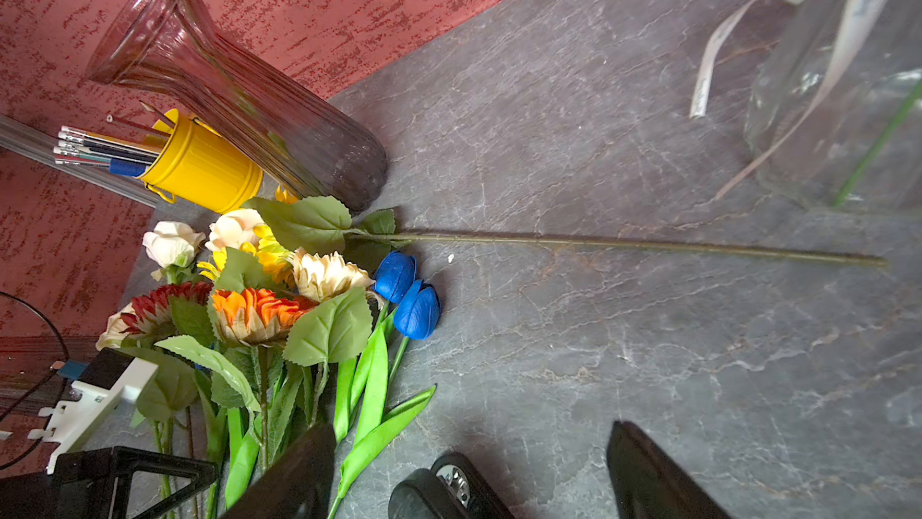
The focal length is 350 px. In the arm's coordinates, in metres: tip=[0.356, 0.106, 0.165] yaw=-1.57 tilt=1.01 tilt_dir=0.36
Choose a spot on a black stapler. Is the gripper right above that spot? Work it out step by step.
Black stapler: pixel (448, 514)
Spot straight below the gripper: (587, 437)
Error right in the image ~ -0.066 m
Error up in the image ~ -0.035 m
Image right, in the arm's axes = (cos(yaw), sin(yaw)) = (cos(-1.57), sin(-1.57)) = (0.001, -1.000)
Image up, in the arm's axes = (-sin(yaw), cos(yaw)) = (1.000, 0.001)
Move = error right * image right + error up * image up = -0.066 * (0.001, -1.000) + (-0.035) * (1.000, 0.001) = (-0.035, 0.066) m
New position = tip + move = (0.356, 0.106) + (-0.035, 0.066) = (0.321, 0.172) m
Length of the move = sqrt((-0.035)**2 + 0.066**2) = 0.075 m
Lined up (within 0.02 m)? 0.075 >= 0.02, so no
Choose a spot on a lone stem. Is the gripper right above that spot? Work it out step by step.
Lone stem: pixel (649, 246)
Spot straight below the gripper: (587, 437)
Error right in the image ~ 0.056 m
Error up in the image ~ 0.107 m
Image right, in the arm's axes = (cos(yaw), sin(yaw)) = (cos(-1.57), sin(-1.57)) = (0.001, -1.000)
Image up, in the arm's axes = (-sin(yaw), cos(yaw)) = (1.000, 0.001)
Move = error right * image right + error up * image up = 0.056 * (0.001, -1.000) + 0.107 * (1.000, 0.001) = (0.107, -0.056) m
New position = tip + move = (0.356, 0.106) + (0.107, -0.056) = (0.463, 0.050) m
Length of the move = sqrt(0.107**2 + (-0.056)**2) = 0.121 m
Lined up (within 0.02 m)? 0.121 >= 0.02, so no
